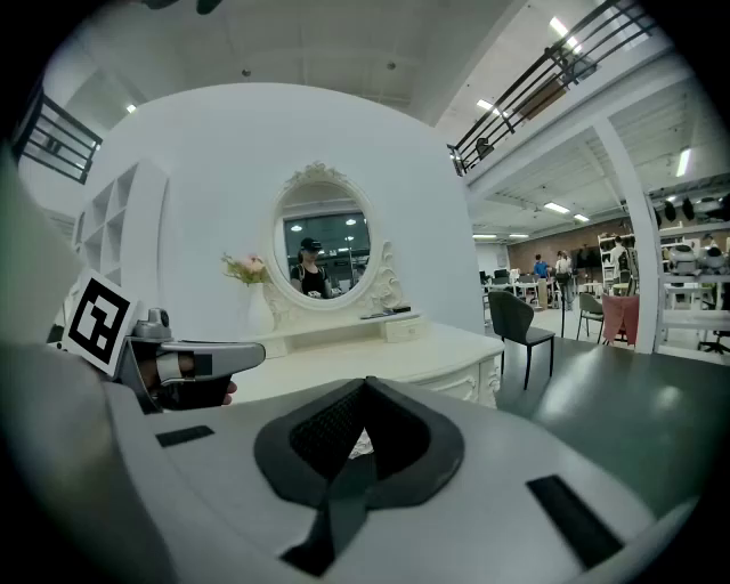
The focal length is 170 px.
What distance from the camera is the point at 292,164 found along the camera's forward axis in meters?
0.717

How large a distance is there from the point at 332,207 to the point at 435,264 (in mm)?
594

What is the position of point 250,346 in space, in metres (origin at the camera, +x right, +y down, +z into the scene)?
(-0.120, 0.056, 0.156)

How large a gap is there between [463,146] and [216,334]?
4593mm

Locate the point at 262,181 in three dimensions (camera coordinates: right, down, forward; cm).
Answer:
(-50.3, -54.0, 68.8)

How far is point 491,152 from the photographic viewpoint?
201.2 centimetres

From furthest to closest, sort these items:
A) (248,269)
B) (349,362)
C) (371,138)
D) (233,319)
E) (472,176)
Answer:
1. (472,176)
2. (371,138)
3. (233,319)
4. (248,269)
5. (349,362)

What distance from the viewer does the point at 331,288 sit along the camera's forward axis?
0.769m

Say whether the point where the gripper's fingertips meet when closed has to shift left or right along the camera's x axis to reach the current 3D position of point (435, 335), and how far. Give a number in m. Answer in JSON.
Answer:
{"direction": "right", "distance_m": 0.263}

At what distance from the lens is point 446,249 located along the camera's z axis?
0.884 meters

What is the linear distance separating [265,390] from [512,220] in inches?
210.80

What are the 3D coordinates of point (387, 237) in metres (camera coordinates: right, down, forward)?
(0.104, -0.263, 0.810)

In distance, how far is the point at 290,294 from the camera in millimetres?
699

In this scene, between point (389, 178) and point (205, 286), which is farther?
point (389, 178)

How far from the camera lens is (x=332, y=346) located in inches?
25.83

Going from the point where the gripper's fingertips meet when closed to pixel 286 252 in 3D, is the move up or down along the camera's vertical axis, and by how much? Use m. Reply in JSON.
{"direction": "up", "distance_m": 0.232}

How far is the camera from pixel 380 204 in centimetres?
80.7

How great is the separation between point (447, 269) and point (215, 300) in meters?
1.168

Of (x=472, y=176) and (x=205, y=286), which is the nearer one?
(x=205, y=286)

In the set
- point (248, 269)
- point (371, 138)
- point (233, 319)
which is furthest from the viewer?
point (371, 138)

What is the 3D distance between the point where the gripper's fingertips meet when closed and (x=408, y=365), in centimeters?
34.8

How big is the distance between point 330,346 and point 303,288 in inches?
11.10

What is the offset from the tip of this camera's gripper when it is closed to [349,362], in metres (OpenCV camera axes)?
(-0.041, 0.154, 0.381)

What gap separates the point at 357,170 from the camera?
785 millimetres

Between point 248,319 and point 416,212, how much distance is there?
0.954m

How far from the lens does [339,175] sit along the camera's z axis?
0.720 metres

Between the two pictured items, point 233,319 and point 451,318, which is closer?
point 233,319
